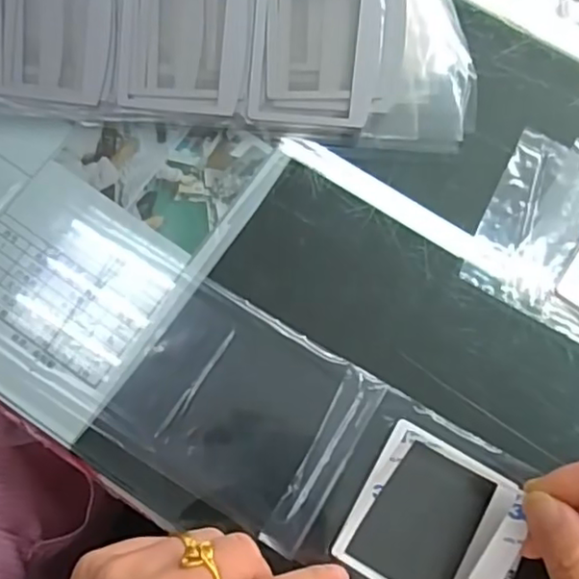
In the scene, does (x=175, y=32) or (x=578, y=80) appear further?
(x=578, y=80)

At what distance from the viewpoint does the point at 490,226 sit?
31.3 cm

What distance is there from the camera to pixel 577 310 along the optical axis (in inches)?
11.90

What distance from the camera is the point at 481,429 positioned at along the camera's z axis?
0.284 m

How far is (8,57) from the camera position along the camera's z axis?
302 mm

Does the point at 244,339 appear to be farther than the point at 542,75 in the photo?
No

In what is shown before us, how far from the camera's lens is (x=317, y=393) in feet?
0.941

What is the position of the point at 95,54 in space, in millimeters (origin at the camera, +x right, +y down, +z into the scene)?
(-97, -117, 304)

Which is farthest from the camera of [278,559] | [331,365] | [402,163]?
[402,163]

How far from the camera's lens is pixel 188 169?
1.027ft

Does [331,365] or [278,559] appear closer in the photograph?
[278,559]

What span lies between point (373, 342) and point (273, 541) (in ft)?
0.321

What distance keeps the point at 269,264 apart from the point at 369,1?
5.32 inches

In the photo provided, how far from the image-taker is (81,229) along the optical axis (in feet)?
0.976

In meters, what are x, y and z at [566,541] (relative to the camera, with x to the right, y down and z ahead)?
(0.098, 0.091, 0.232)

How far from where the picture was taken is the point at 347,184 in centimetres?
31.2

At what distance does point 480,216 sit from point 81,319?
199 millimetres

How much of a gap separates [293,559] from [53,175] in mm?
214

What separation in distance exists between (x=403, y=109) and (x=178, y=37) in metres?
0.117

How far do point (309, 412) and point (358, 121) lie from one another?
145 millimetres

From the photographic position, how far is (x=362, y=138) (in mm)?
317

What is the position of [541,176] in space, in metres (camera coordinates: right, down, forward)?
(0.124, -0.056, 0.323)

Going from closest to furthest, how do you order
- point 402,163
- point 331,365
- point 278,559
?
point 278,559 → point 331,365 → point 402,163
